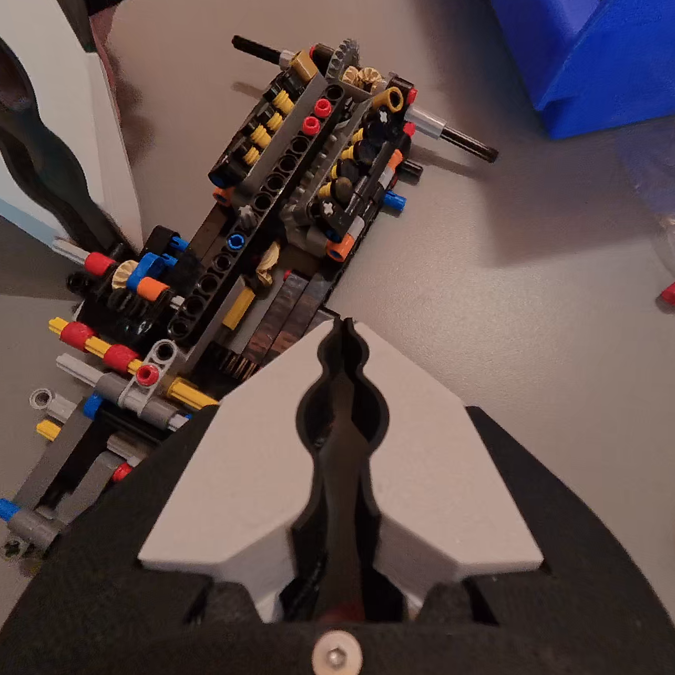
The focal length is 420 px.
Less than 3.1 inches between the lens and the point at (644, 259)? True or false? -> false
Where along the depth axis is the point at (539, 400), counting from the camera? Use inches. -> approx. 5.7 inches
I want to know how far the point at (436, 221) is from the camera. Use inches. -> approx. 6.8 inches
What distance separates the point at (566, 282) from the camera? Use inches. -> approx. 6.3 inches
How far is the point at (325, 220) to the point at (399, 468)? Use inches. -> approx. 3.5 inches
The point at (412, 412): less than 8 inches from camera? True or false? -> true
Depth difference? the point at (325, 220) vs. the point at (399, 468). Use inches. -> approx. 2.5 inches
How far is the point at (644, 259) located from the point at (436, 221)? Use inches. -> approx. 3.1 inches
